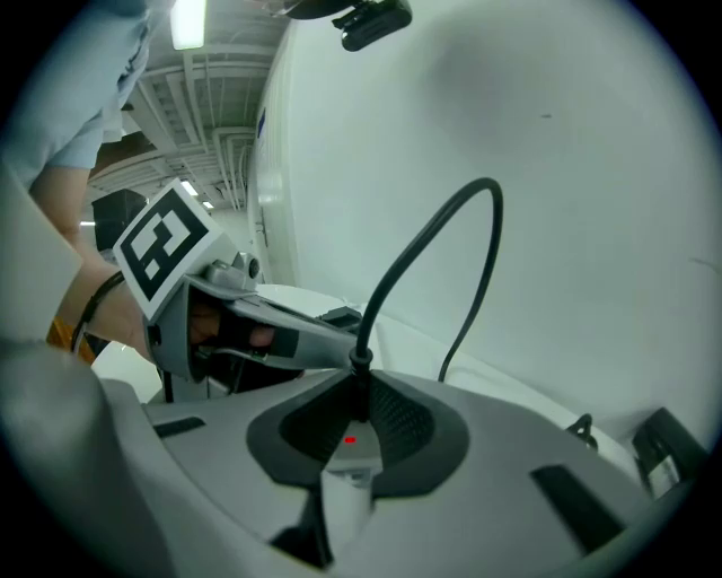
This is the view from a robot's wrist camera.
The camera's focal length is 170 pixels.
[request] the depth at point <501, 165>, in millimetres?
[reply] 101
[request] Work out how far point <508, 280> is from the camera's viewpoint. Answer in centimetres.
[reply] 12.2
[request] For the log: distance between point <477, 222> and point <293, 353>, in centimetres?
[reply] 18.7
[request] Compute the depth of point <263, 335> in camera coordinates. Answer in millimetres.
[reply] 96
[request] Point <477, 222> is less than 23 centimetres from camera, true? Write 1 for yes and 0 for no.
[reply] 1
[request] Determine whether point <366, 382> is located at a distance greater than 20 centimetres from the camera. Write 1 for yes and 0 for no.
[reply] 0
